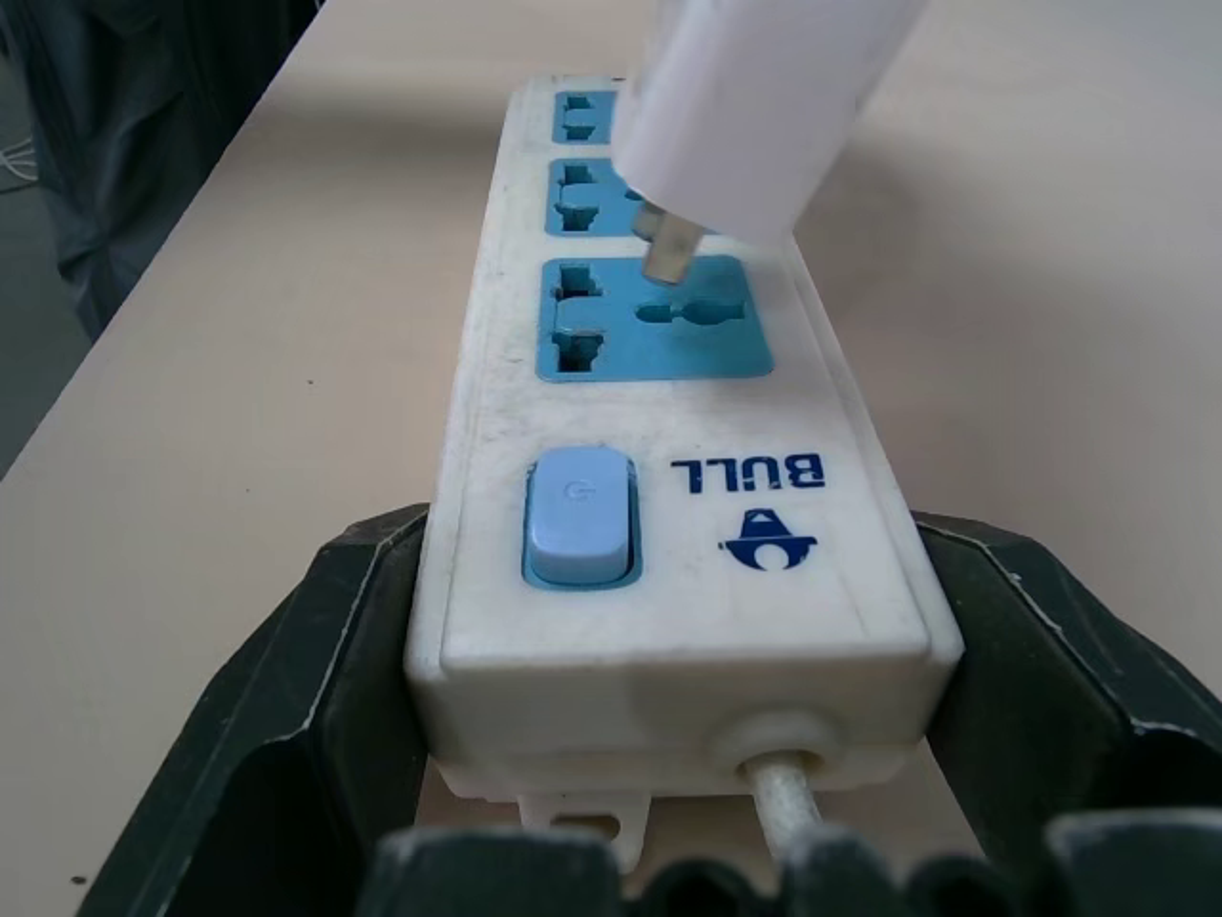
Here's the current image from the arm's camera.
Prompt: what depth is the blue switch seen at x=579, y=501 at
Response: about 8 centimeters

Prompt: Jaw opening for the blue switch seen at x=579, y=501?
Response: about 1 centimeter

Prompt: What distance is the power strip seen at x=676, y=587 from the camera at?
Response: about 7 centimeters

